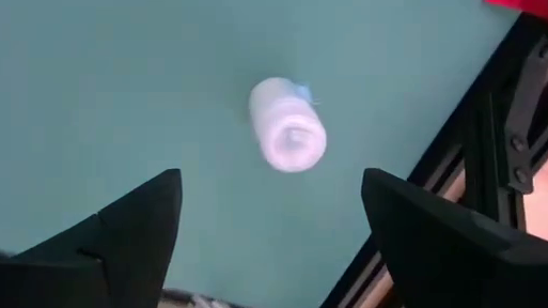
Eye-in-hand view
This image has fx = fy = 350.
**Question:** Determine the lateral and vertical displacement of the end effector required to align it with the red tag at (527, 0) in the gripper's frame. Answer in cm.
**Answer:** 14.2 cm right; 5.5 cm up

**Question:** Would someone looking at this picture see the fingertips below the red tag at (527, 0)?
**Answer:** yes

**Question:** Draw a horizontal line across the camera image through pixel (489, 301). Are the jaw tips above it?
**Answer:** yes

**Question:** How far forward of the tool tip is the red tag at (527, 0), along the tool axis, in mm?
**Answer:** 106 mm

